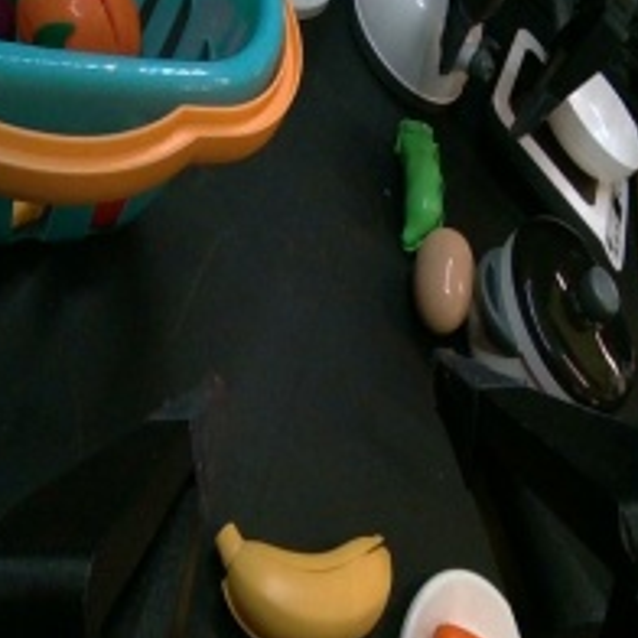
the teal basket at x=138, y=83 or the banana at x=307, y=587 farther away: The banana.
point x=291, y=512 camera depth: 29 centimeters.
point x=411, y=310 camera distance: 37 centimeters.
